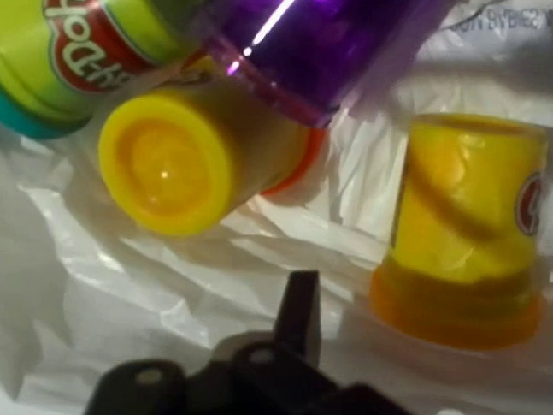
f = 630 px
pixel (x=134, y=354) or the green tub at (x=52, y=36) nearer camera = green tub at (x=52, y=36)
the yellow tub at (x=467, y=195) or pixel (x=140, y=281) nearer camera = yellow tub at (x=467, y=195)
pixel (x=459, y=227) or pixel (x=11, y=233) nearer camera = pixel (x=459, y=227)
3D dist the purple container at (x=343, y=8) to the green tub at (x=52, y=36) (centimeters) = 7.7
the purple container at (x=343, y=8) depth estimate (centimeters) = 14.3
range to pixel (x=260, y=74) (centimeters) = 15.1
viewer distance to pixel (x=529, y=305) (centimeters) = 15.9
